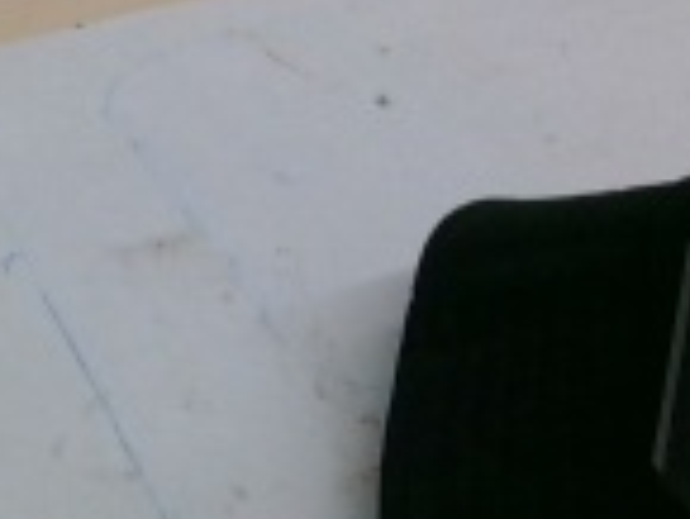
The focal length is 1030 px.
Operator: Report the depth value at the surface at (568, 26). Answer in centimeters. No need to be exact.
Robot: 43 cm
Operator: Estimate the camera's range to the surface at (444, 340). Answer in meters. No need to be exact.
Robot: 0.27 m
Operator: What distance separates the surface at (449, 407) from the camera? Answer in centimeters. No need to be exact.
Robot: 26 cm
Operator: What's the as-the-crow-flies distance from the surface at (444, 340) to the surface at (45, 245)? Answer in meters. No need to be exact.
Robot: 0.12 m
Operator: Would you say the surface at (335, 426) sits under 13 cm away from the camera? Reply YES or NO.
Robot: NO
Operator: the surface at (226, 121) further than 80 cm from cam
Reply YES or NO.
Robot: NO
